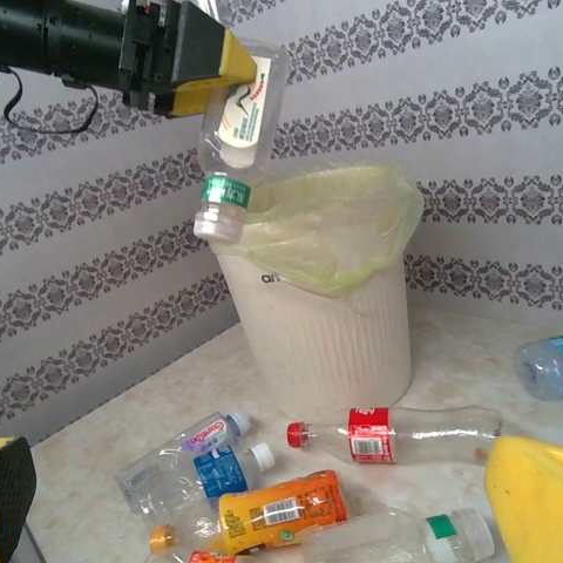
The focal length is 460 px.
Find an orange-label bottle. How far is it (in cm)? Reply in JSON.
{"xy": [263, 519], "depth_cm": 44.7}
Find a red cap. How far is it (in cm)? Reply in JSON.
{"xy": [297, 428], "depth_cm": 57.0}
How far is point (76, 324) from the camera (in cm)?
84.7
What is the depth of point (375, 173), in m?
0.643
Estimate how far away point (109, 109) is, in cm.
83.4
